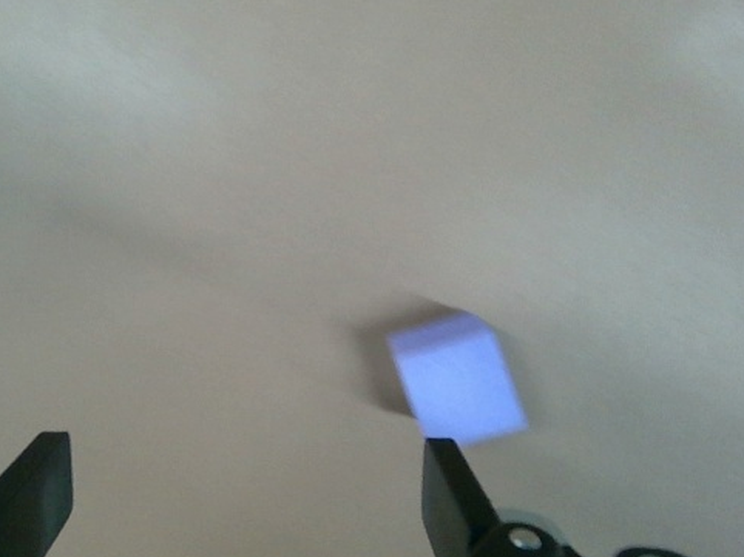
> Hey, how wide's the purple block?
approx. 6.0 centimeters
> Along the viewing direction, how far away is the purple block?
approx. 35.5 centimeters
